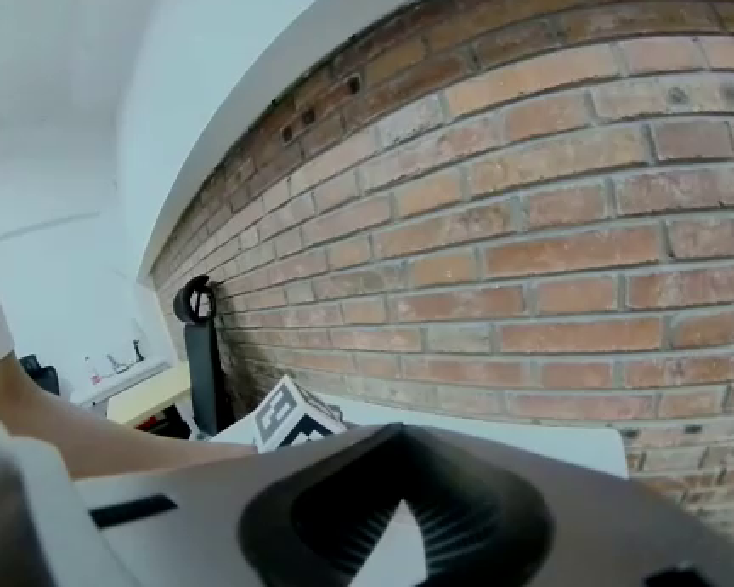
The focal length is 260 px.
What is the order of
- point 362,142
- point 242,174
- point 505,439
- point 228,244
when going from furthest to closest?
1. point 228,244
2. point 242,174
3. point 362,142
4. point 505,439

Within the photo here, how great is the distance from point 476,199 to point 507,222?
0.05m

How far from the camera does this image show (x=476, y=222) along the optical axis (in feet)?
1.05

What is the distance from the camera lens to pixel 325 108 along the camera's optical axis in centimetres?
42.8

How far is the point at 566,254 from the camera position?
0.834 ft

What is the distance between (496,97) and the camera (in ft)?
0.84

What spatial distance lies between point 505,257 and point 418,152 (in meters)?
0.20

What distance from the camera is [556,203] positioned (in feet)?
0.81

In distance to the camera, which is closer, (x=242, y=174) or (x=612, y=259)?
(x=612, y=259)

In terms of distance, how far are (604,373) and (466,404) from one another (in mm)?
228

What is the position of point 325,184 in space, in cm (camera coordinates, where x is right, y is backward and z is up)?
(-8.2, -47.4, 20.4)

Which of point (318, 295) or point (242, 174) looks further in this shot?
point (242, 174)

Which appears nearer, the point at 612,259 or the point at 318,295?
the point at 612,259

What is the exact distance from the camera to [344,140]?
0.42 meters

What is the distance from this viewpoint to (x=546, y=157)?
0.24 meters

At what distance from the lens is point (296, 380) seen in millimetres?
734

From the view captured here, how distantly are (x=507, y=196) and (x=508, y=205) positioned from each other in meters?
0.01

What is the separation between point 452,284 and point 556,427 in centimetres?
28.2

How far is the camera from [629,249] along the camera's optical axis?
202 mm

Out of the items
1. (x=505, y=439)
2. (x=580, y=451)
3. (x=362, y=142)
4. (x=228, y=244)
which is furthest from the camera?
(x=228, y=244)

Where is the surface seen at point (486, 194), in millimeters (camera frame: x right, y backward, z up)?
(153, -302, 132)

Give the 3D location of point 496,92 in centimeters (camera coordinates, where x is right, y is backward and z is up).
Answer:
(15.4, -25.5, 26.2)

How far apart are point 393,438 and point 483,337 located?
0.991 ft
